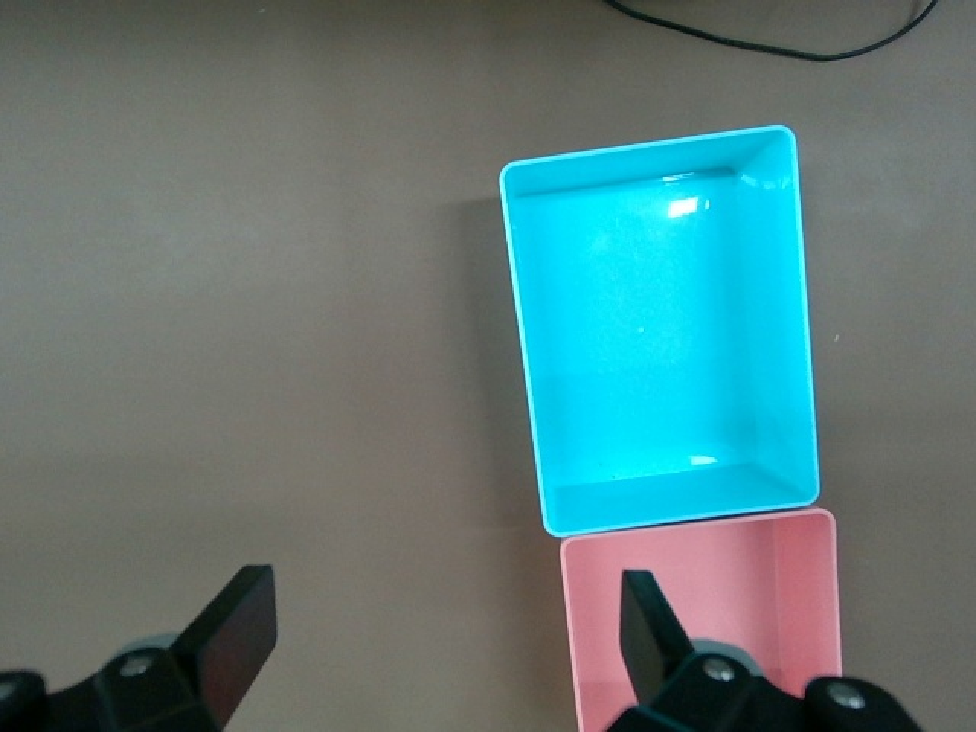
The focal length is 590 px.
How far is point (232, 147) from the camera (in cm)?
57.5
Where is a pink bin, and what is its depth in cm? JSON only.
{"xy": [751, 580], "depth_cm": 61.5}
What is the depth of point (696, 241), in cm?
57.7
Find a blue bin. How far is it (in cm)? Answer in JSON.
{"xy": [656, 252], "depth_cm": 57.9}
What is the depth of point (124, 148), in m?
0.577
